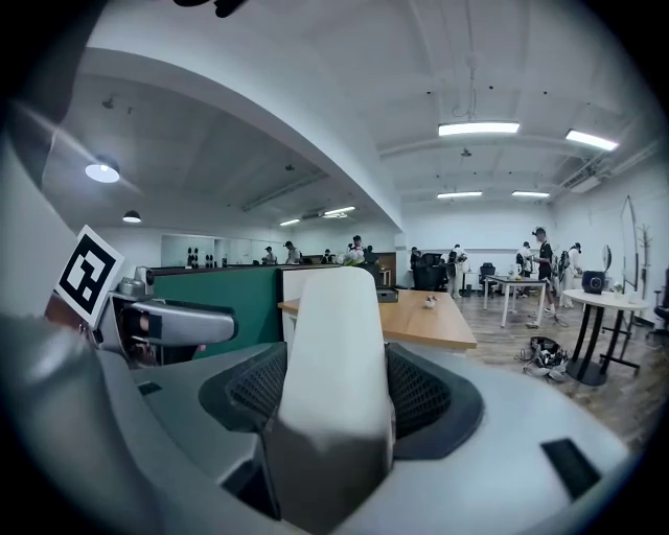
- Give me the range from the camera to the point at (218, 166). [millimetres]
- 3178 millimetres
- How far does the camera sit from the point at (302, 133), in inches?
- 46.3 inches
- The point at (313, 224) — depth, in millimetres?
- 6898 millimetres
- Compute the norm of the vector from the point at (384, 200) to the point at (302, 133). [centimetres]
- 258.4 centimetres
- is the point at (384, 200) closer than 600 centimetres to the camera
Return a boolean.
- true
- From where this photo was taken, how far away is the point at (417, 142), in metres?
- 2.542 metres
